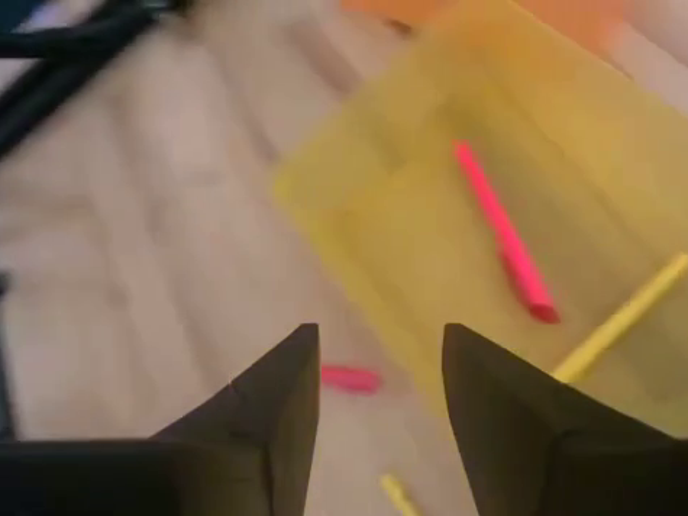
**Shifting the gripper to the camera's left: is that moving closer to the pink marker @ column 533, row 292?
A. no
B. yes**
A

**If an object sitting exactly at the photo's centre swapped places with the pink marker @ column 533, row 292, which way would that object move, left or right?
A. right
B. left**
A

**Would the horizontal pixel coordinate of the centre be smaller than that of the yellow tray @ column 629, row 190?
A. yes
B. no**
A

